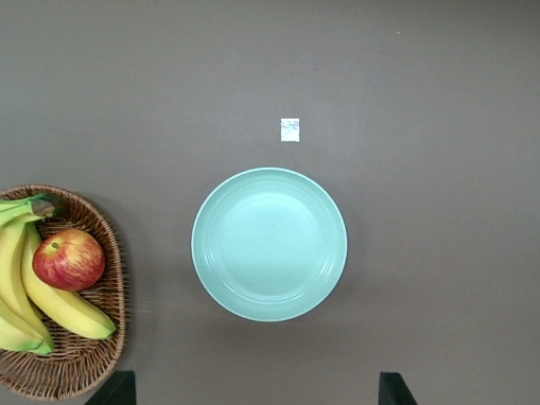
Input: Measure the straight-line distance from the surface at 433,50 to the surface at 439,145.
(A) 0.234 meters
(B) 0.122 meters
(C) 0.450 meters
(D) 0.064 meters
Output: B
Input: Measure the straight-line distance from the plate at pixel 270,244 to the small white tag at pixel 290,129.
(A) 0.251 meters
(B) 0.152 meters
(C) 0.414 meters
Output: B
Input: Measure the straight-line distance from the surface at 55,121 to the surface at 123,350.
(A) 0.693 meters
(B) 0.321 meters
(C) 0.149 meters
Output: B
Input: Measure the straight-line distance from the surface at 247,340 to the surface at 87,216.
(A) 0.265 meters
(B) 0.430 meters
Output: A
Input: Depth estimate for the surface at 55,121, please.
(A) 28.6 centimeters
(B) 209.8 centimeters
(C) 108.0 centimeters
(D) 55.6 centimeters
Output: D
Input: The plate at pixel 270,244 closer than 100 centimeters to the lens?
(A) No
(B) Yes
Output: B
